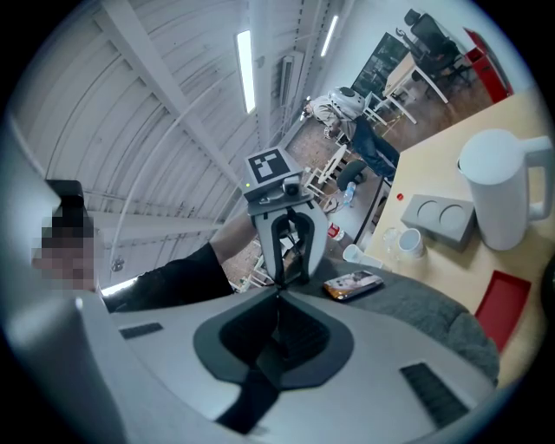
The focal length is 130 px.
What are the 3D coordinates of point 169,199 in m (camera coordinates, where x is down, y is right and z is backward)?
(-0.358, -1.892, -1.928)

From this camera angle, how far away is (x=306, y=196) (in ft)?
0.624

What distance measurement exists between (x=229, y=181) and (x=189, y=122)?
2215 millimetres

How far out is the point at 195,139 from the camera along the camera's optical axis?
68.19 inches

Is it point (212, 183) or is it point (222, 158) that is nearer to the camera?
point (222, 158)

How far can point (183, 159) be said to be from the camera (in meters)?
1.819

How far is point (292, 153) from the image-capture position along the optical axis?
4.193 meters

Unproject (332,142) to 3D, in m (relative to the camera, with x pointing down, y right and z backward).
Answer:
(-2.643, 1.942, -3.927)

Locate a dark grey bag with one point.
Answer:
(417, 303)

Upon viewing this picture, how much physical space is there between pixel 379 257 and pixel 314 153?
4.473 m

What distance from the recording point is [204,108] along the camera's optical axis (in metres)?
1.554

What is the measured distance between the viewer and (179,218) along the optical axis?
2.385 metres

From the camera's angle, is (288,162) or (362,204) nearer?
(288,162)

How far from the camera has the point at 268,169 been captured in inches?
7.46

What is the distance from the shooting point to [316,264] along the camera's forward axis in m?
0.150

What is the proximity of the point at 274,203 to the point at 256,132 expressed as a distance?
3996 mm

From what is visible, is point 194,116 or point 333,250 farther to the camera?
point 194,116

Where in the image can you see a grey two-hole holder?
(437,217)

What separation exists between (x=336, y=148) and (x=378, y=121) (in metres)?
1.650
